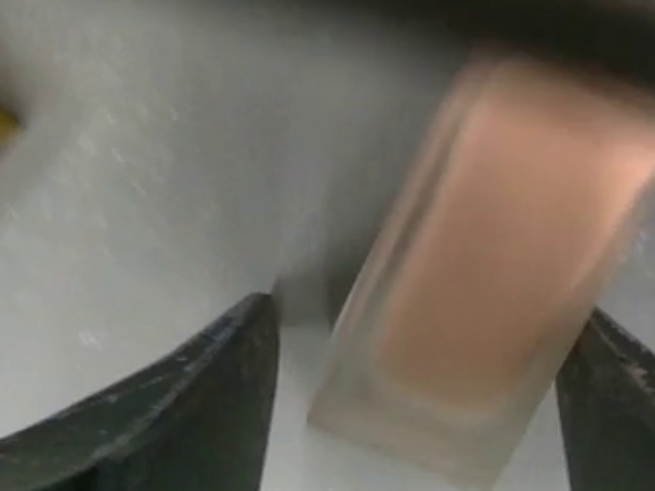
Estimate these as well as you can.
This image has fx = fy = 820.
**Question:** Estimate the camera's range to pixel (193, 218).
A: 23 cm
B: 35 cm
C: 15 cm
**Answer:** C

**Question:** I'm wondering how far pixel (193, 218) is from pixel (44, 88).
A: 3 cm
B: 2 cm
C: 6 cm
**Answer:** A

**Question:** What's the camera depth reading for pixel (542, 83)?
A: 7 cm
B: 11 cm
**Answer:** B

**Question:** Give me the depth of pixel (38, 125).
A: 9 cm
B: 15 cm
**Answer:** B

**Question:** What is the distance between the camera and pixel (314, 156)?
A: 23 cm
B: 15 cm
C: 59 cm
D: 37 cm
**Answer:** B

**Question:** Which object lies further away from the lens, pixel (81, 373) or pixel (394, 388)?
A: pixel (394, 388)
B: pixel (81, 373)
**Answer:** B

